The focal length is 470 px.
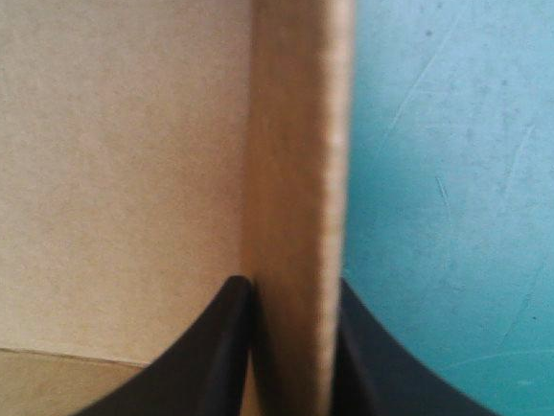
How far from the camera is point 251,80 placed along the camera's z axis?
167 millimetres

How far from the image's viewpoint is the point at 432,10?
0.160 meters

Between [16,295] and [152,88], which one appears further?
[16,295]

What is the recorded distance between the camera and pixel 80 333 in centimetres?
20.7

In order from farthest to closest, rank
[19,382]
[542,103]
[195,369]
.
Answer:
[19,382] → [542,103] → [195,369]

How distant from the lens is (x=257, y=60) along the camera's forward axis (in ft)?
0.516

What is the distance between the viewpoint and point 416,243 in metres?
0.183

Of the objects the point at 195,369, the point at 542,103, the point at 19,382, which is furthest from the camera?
the point at 19,382

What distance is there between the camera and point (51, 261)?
0.200m

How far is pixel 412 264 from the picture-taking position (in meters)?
0.186

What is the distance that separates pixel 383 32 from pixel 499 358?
135 mm

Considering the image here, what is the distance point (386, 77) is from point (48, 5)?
125 millimetres

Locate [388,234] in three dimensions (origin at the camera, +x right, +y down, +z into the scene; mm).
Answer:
(43, 10, 184)

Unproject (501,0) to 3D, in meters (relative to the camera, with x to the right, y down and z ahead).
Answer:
(0.075, -0.070, 0.157)

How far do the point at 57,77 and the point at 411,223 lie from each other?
0.145m

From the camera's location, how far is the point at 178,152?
0.595ft

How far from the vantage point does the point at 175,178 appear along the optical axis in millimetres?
184

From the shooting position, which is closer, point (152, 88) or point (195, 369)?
point (195, 369)

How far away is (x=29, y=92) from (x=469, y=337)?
196mm

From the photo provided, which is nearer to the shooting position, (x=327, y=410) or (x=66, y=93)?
(x=327, y=410)

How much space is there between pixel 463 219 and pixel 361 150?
0.152ft

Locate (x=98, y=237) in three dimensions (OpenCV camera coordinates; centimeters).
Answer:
(-7.3, 1.2, 19.5)

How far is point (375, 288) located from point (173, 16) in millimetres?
128
